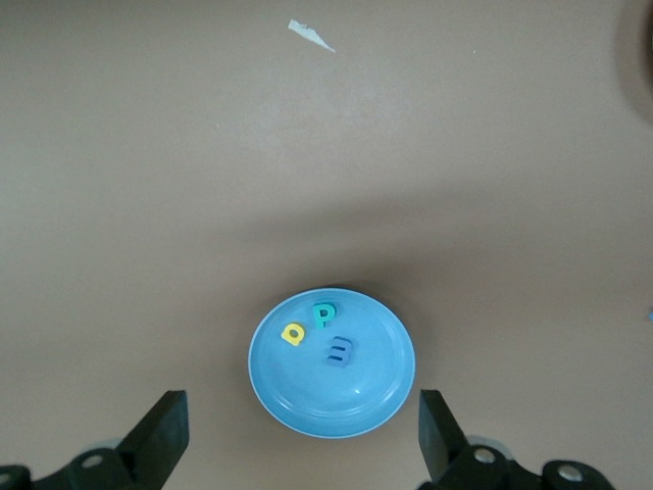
Am I, at my fingertips, closer than 26 inches to the blue plate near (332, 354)? Answer yes or no.
yes
